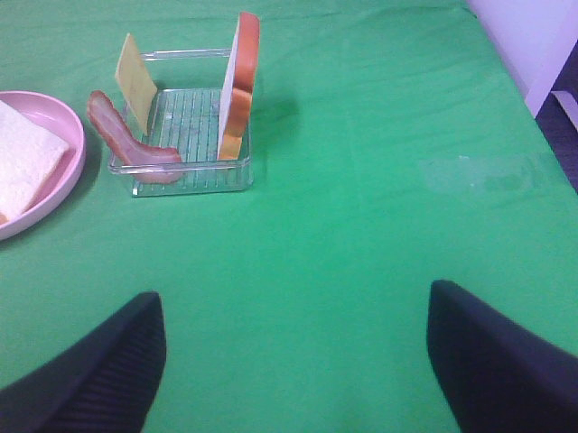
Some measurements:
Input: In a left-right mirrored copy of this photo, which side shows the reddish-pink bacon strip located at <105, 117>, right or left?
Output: right
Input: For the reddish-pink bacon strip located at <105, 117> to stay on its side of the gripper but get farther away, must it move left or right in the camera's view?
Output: left
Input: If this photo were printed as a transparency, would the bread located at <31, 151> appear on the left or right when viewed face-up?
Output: left
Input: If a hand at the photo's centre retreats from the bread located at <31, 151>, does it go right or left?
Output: right
